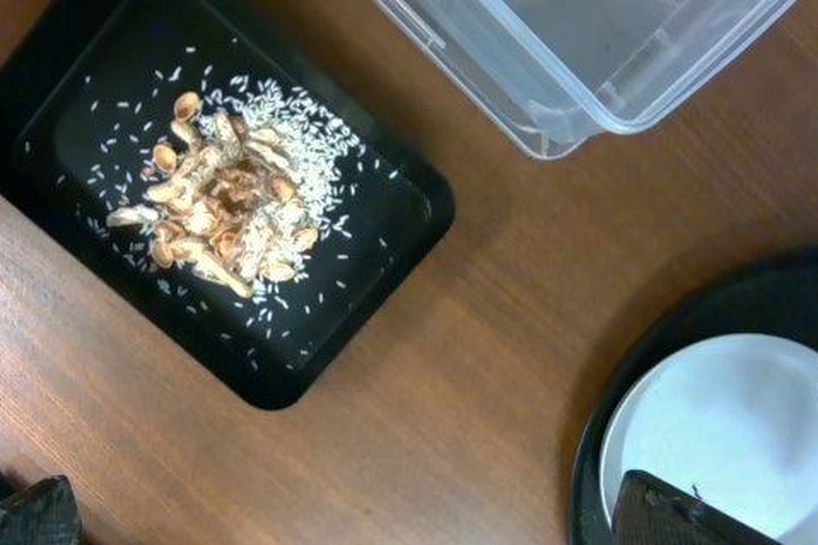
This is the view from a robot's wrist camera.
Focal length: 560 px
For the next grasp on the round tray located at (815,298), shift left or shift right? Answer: right
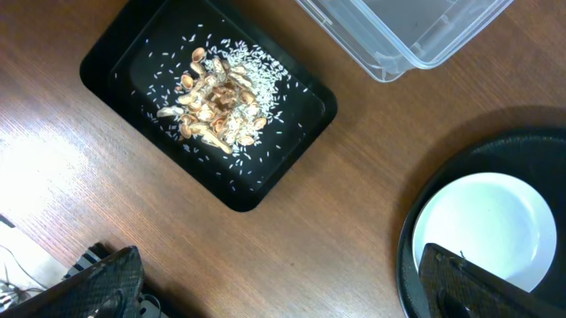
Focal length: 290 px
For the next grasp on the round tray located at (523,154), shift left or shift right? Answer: right
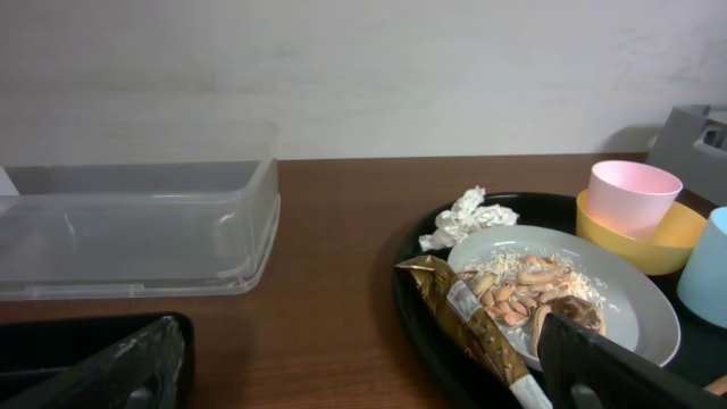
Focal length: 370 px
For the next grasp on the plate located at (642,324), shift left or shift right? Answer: right
